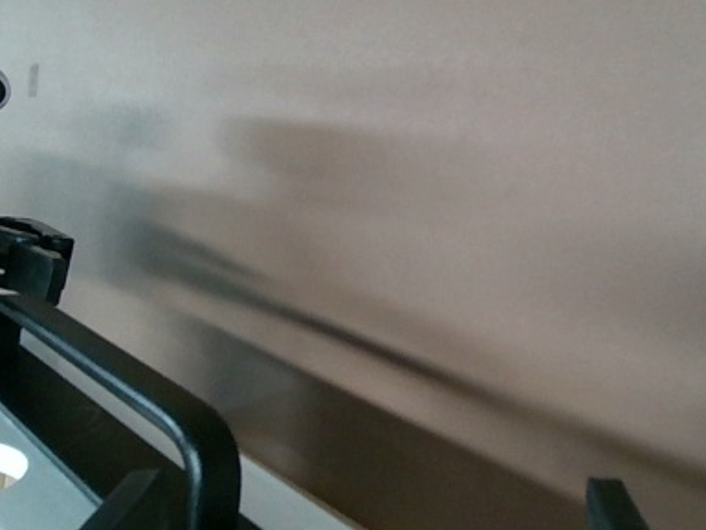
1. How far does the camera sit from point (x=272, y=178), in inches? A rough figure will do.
I'd say 16 inches.
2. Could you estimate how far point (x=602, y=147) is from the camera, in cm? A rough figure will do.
Roughly 27 centimetres from the viewpoint.
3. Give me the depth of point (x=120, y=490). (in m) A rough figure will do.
The depth is 0.15 metres.
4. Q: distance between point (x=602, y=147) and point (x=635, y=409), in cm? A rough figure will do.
Close to 10 centimetres.
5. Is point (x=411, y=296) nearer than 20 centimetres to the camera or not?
no
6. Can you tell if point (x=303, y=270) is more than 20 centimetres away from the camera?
yes
